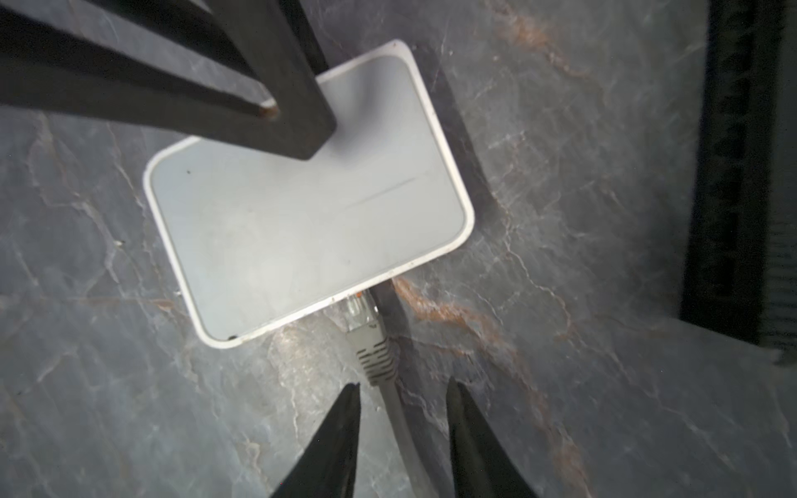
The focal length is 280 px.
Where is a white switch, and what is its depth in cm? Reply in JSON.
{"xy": [302, 216], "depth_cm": 9.5}
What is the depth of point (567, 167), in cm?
11.4
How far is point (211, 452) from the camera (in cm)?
12.0
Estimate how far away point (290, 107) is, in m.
0.071
